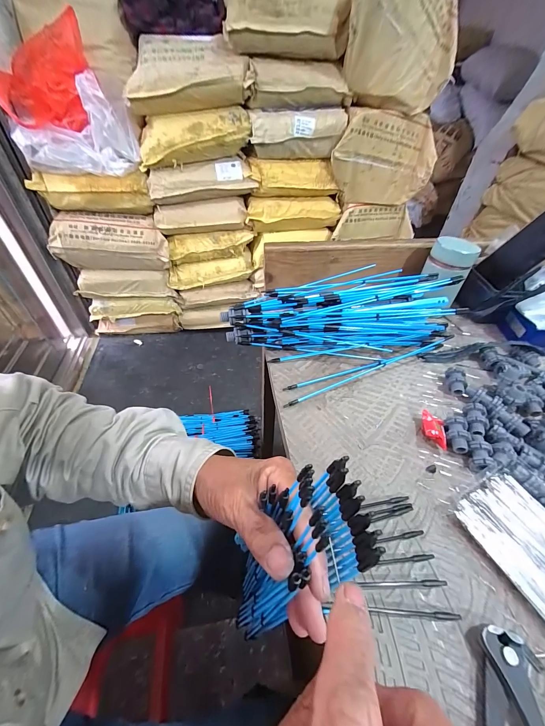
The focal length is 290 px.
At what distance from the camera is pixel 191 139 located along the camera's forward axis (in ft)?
3.353

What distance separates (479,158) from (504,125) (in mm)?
179

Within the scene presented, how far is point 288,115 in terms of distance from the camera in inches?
40.90

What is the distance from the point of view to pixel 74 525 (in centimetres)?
43.0

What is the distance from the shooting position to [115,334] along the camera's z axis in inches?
58.51

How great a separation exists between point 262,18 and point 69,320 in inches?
53.83

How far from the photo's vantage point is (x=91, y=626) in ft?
1.191

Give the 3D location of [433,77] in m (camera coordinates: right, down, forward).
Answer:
(0.563, -0.997, 1.002)

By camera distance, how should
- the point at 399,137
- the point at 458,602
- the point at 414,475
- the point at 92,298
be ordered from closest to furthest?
the point at 458,602 → the point at 414,475 → the point at 399,137 → the point at 92,298

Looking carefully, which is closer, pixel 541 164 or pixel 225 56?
pixel 225 56

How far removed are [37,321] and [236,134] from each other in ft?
3.817

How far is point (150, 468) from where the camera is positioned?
0.797ft

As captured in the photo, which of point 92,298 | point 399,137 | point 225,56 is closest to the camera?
point 225,56

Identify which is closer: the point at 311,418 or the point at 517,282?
the point at 311,418

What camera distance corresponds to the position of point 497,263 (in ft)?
1.637

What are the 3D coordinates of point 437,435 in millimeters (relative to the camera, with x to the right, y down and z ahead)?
(179, 79, 312)

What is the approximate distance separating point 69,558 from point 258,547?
1.224 feet

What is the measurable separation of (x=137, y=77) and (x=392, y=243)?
3.521 feet

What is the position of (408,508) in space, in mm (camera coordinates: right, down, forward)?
(129, 137, 272)

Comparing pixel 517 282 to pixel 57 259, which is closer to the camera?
pixel 517 282

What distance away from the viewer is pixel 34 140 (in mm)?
942

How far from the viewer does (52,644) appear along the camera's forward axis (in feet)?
1.079

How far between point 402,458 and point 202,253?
1280mm
